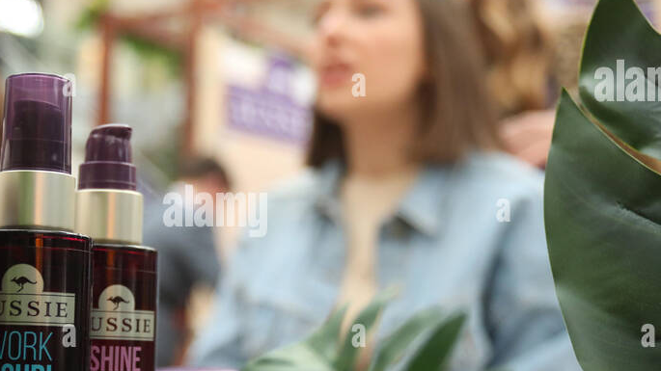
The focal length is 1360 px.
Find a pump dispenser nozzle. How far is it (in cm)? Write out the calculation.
Pixel: (36, 154)
Edges: (34, 225), (39, 73)
Apparent size = sqrt((39 - 34)^2 + (225 - 73)^2) = 152 px
True size ≈ 4.6 cm
Distance = focal length * true size / apparent size = 1360 * 4.6 / 152 = 41.2 cm
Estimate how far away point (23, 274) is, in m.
0.394
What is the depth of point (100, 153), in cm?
45.0
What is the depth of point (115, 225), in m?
0.442
